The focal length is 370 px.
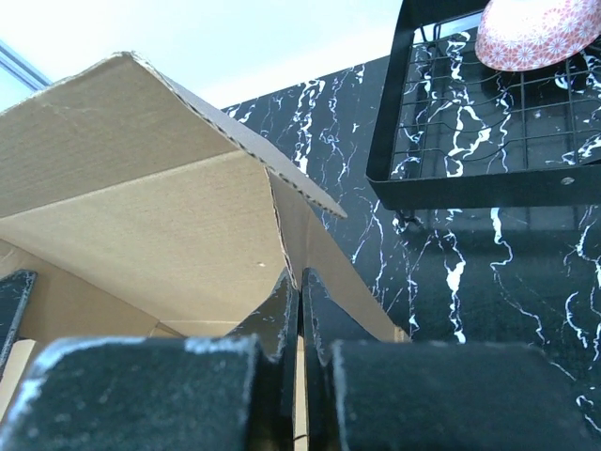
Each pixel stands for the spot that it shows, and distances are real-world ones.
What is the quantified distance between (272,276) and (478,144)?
0.895 ft

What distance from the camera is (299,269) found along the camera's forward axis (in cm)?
13.0

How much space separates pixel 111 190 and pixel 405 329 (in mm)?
251

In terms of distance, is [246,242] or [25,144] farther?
[246,242]

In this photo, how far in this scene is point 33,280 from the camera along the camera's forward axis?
0.281 meters

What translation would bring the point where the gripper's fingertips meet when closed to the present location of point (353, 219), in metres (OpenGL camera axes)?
(0.056, 0.030, -0.256)

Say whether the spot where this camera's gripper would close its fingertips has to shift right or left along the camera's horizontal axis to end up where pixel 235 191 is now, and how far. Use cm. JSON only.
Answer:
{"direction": "left", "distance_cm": 2.9}

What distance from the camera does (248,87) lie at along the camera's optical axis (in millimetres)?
649

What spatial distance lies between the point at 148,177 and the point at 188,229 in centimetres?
4.6

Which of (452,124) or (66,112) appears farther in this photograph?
(452,124)

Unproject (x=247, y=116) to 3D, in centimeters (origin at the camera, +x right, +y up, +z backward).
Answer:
(-9.6, 19.0, -62.0)

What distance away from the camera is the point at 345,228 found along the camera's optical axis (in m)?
0.403

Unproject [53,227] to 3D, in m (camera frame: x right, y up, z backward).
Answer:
(-0.163, 0.001, -0.237)

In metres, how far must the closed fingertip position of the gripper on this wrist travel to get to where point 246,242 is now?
0.063

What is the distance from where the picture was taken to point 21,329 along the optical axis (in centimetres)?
27.6

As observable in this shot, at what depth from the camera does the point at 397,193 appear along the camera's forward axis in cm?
32.7

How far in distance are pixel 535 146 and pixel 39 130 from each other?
383 millimetres

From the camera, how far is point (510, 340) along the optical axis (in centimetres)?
27.5

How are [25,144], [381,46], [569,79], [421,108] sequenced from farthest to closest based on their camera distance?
[381,46] → [421,108] → [569,79] → [25,144]

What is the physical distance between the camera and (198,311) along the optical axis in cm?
34.2

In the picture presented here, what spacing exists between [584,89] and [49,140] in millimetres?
434

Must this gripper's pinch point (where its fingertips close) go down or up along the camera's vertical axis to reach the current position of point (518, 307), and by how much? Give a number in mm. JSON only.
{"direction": "down", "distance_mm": 41}

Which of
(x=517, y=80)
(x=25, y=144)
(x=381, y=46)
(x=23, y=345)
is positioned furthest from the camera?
(x=381, y=46)

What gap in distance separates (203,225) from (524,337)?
0.245 m

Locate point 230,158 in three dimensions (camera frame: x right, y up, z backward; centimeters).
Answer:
(-2.9, 2.8, -14.4)

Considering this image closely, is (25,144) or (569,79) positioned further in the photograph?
(569,79)

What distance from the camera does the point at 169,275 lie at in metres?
0.276
